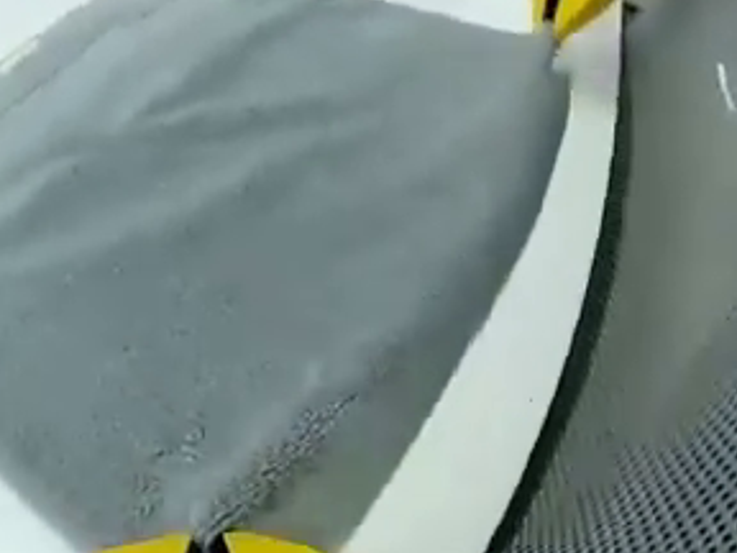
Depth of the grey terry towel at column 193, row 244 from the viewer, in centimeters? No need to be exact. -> The depth is 20 centimeters.
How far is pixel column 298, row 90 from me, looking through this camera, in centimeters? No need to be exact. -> Maybe 27 centimeters.
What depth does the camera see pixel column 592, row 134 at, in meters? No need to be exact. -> About 0.27 meters.
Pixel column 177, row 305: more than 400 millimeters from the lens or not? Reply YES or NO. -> NO
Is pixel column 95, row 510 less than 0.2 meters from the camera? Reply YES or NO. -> YES
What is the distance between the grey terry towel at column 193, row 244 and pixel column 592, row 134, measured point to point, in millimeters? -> Straight line: 211 millimeters.
